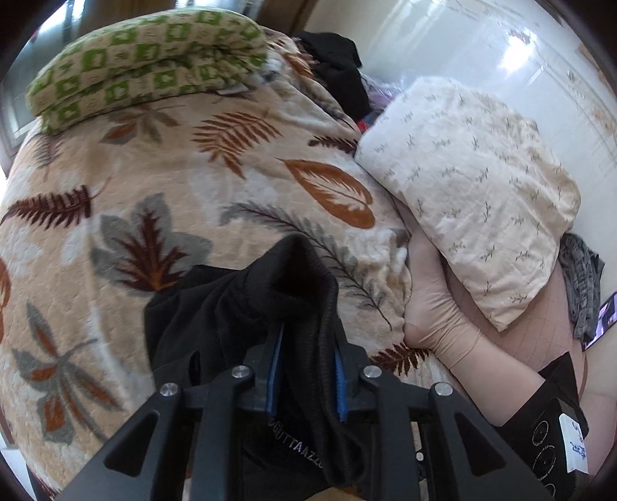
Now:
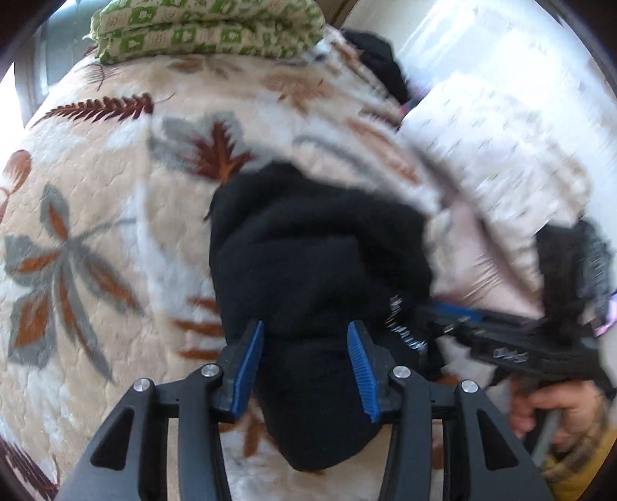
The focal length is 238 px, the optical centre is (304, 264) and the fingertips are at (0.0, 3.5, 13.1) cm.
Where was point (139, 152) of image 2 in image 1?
[86, 269]
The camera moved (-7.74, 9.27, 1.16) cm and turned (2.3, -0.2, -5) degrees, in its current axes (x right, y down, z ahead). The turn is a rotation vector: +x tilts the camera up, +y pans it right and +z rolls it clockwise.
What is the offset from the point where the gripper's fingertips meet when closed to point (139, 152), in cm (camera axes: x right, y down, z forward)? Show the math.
In image 1: (86, 269)
Lens distortion: too large to triangulate
Depth ≈ 15.8 cm
Right of the camera ≈ -15.0 cm
Down from the camera ≈ -10.2 cm
From the fingertips = (right, down, depth) − fingertips = (-15.0, -10.2, 15.8) − (0.0, 3.5, 13.1) = (-15.0, -13.7, 2.7) cm
Between the fingers? no
